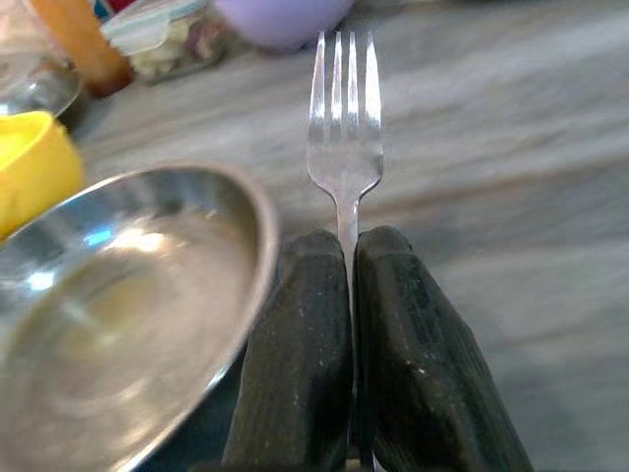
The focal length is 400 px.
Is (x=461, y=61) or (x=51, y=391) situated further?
(x=461, y=61)

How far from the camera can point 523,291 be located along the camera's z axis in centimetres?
12.1

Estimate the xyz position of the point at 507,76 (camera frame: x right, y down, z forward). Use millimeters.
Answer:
(103, -79, 205)

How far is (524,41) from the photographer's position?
0.224m

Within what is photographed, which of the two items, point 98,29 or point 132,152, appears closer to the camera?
point 132,152

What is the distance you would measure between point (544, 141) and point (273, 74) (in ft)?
0.662

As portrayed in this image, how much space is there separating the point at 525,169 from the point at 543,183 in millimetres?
10

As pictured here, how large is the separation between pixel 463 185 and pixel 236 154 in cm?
13.2

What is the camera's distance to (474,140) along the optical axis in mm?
177

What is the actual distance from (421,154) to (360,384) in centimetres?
13.1

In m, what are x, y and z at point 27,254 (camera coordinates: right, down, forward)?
(-0.133, 0.013, 0.185)

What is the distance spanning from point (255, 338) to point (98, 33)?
1.442ft

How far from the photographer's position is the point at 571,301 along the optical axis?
11.4 cm

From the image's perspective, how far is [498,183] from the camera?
0.155 meters

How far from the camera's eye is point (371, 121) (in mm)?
145

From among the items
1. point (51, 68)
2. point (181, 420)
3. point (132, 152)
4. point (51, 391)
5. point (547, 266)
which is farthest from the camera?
point (51, 68)

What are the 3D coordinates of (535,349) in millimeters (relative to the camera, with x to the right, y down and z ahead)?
(62, 34, 107)

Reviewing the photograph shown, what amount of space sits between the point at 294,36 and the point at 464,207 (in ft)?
0.779

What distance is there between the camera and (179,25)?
0.350m

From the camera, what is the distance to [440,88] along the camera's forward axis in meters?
0.216

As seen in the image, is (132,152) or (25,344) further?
(132,152)

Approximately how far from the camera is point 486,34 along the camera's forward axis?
24.4 cm

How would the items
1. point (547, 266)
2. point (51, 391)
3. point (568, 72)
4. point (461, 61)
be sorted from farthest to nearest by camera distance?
point (461, 61), point (568, 72), point (51, 391), point (547, 266)
